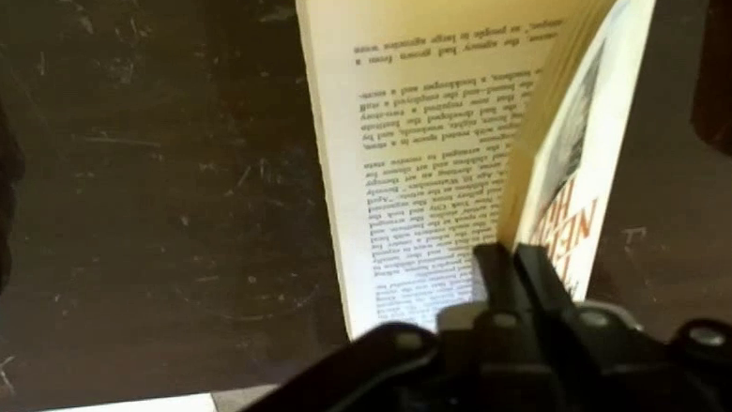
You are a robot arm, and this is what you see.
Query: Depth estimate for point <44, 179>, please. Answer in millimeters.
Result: about 272 millimeters
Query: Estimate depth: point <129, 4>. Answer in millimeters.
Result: about 234 millimeters
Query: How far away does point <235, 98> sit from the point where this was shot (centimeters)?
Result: about 25.6 centimeters
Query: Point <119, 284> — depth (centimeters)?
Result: about 30.5 centimeters
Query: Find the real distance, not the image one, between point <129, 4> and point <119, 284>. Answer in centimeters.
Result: about 12.7 centimeters
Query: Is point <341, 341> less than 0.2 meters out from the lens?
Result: no
